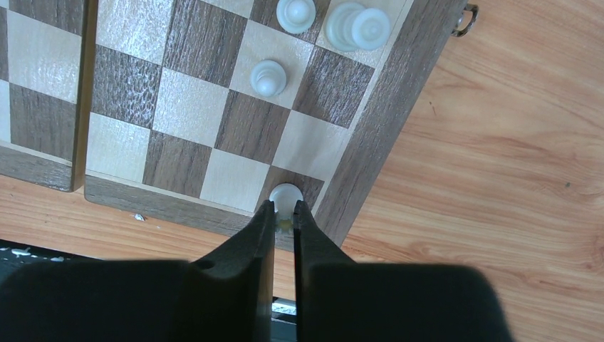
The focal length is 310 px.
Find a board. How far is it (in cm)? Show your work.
Position in the image: (198, 144)
Edges: (92, 97), (403, 122)
Span in pixels = sqrt((403 - 92)^2 + (122 - 97)^2) = 312 px
True span: about 14.6 cm
Distance from the camera = focal length * true span / span in pixels = 310 * 14.6 / 312 = 14.5 cm
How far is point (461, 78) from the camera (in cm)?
16.8
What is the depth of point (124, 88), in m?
0.137
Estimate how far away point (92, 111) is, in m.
0.140
